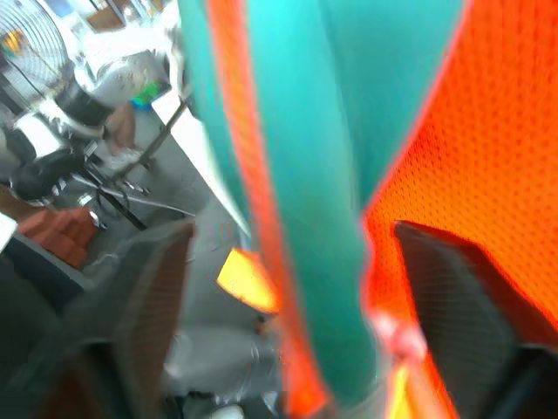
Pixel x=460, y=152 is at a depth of 0.155 m.
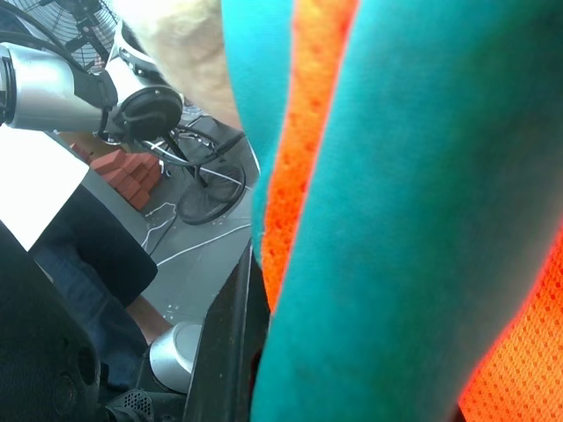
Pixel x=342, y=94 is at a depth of 0.061 m.
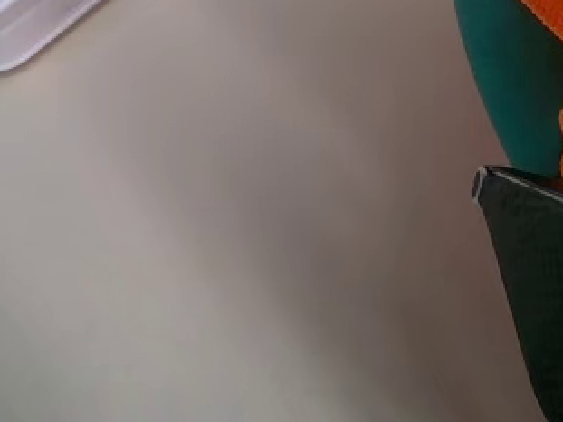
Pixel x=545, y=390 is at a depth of 0.088 m.
